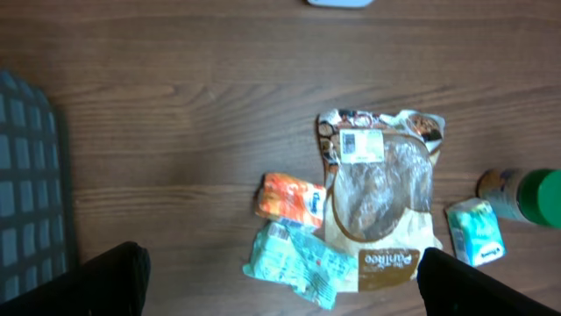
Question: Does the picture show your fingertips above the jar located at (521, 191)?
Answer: No.

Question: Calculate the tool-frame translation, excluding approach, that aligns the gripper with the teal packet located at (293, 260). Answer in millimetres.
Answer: Right 14 millimetres, down 185 millimetres.

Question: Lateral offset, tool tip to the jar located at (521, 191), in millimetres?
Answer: Right 276 millimetres.

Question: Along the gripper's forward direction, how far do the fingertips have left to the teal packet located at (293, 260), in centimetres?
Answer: 17.9 centimetres.

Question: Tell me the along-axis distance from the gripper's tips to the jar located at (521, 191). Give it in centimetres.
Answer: 20.5 centimetres.

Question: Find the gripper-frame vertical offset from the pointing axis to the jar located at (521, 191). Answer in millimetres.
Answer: Down 105 millimetres.

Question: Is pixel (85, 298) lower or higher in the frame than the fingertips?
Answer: Lower.

